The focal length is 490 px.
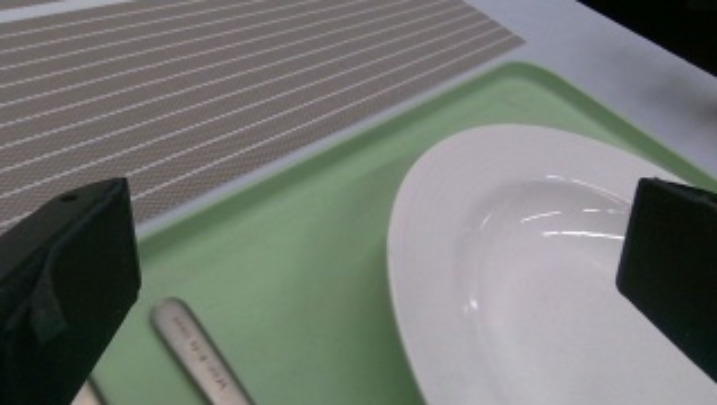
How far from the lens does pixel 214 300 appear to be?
0.578ft

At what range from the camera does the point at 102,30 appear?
26.2cm

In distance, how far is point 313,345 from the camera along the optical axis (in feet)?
0.581

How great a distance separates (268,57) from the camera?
0.957 feet

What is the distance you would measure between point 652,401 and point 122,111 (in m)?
0.265

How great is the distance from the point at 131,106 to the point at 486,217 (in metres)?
0.177

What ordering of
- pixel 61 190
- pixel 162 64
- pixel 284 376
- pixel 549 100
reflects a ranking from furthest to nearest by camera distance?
pixel 549 100, pixel 162 64, pixel 61 190, pixel 284 376

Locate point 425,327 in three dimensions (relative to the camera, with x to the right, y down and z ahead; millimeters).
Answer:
(21, 39, 156)

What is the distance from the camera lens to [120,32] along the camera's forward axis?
0.265 meters

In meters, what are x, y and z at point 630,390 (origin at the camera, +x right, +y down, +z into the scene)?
(0.111, 0.077, 0.208)

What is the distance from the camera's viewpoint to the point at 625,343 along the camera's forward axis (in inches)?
8.83

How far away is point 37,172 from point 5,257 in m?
0.158

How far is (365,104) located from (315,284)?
13.3cm

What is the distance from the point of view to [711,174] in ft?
1.069

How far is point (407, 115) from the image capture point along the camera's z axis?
276 mm

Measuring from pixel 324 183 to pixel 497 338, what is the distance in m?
0.101

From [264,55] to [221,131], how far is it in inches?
3.07

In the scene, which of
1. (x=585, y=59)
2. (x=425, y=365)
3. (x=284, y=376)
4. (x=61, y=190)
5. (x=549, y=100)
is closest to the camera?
(x=425, y=365)

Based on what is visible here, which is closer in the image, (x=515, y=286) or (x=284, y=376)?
(x=284, y=376)

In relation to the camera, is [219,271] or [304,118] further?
[304,118]

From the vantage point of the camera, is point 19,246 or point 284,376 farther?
point 284,376

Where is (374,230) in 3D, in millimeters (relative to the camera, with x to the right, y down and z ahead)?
(7, 13, 222)

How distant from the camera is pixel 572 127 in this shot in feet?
1.108
